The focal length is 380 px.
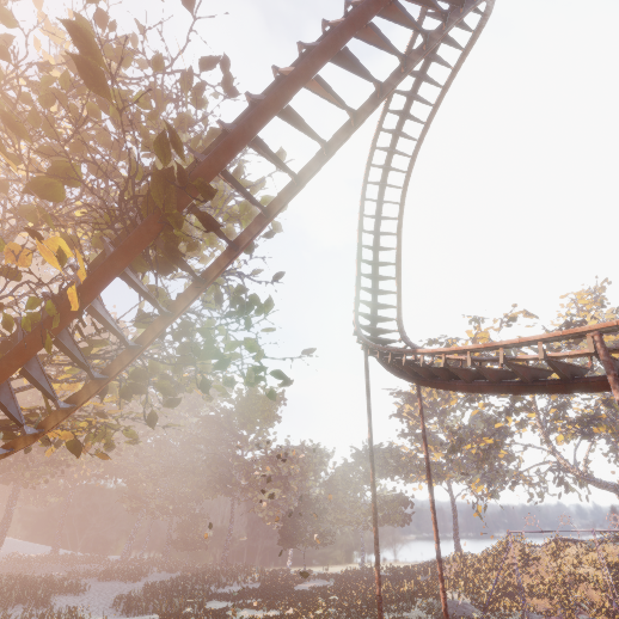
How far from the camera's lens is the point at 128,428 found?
1488 centimetres

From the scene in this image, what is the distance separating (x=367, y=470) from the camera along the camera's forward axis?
2553 inches

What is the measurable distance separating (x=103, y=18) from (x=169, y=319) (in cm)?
816

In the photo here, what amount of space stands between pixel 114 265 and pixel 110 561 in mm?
78755

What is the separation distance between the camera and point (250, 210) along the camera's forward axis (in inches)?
558

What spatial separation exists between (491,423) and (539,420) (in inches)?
761

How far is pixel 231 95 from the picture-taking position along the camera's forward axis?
12156 millimetres

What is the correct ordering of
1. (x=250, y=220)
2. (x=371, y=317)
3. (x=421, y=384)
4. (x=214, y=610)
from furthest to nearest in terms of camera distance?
(x=214, y=610)
(x=371, y=317)
(x=250, y=220)
(x=421, y=384)

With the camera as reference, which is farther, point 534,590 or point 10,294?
point 534,590

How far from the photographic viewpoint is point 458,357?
1245 centimetres

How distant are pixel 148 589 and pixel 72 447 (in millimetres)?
37171

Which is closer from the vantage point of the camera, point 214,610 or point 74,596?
point 214,610

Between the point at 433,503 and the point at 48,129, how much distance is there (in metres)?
14.4

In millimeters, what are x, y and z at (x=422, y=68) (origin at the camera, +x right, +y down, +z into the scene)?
(4927, -10405, 16354)

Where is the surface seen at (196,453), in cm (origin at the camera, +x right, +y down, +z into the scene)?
(-2079, 2689, 7265)

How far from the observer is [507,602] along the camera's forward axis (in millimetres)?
31979

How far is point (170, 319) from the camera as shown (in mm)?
7832

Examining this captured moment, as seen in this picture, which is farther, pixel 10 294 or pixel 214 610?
pixel 214 610

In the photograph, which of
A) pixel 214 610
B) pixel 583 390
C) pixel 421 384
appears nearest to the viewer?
pixel 583 390

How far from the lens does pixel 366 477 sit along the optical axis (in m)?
63.7

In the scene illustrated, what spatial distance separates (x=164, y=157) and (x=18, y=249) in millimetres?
3173

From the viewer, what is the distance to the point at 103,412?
15.0m

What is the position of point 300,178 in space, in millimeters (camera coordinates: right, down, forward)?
(-157, -2682, 7914)
